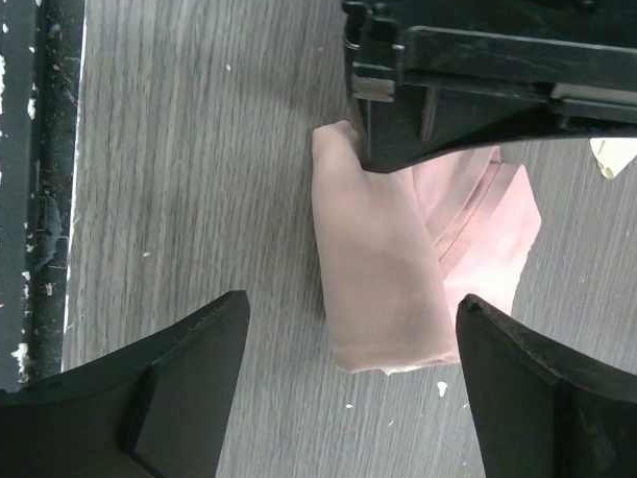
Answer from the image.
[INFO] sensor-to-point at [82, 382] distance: 78 mm
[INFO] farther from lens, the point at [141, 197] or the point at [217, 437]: the point at [141, 197]
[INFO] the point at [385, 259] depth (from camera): 172 mm
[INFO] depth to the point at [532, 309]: 279 mm
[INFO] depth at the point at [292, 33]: 179 mm
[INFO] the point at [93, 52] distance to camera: 154 mm
